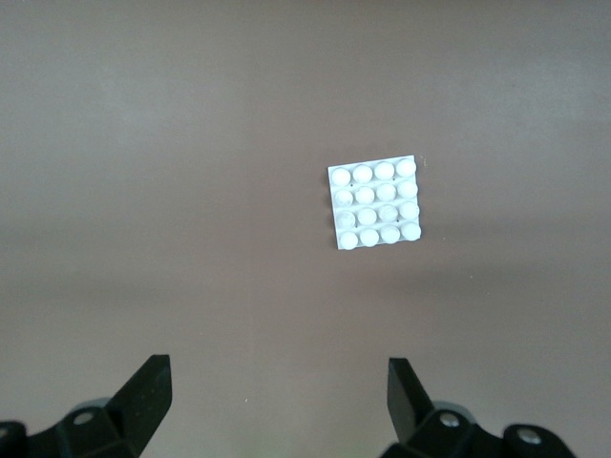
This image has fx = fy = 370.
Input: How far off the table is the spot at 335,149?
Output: 0.0 inches
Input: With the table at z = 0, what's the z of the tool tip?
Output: 15.9 inches
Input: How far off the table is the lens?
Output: 21.7 inches
